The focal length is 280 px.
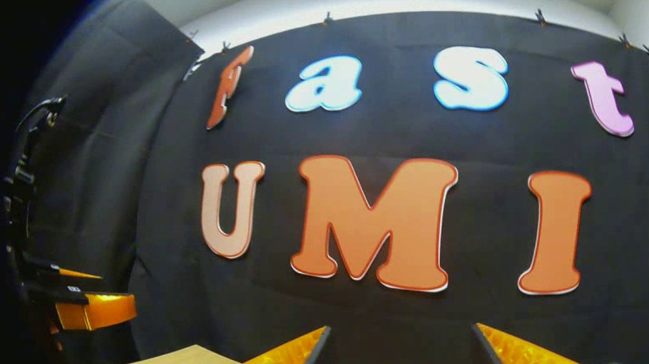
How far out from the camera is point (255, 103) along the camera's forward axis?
740 millimetres

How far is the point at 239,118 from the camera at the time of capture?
0.743m

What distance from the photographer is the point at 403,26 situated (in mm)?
623

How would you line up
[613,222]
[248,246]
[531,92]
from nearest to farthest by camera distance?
[613,222] < [531,92] < [248,246]

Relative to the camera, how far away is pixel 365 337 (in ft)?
1.611

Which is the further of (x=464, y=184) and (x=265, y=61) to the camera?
(x=265, y=61)

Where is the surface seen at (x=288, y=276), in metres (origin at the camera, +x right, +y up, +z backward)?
(-0.091, -0.242, -0.583)

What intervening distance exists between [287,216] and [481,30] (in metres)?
0.752

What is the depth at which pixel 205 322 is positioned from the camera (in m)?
0.628

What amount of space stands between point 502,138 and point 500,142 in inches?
0.51

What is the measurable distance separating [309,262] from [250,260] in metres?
0.171

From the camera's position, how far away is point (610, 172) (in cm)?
32.9

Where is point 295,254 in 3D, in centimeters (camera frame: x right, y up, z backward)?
(-7.2, -18.1, -58.6)

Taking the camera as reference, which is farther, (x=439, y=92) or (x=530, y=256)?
(x=439, y=92)

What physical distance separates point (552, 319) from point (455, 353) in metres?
0.229

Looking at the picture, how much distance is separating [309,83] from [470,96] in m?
0.404

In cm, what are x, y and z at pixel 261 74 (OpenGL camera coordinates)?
(-21.2, 37.6, -76.2)

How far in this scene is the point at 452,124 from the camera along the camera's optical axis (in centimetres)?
50.3

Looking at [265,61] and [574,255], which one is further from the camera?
[265,61]

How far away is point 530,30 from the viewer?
0.477 m

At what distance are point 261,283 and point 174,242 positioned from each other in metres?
0.304

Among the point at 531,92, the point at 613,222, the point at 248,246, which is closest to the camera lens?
the point at 613,222

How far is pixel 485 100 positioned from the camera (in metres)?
0.485
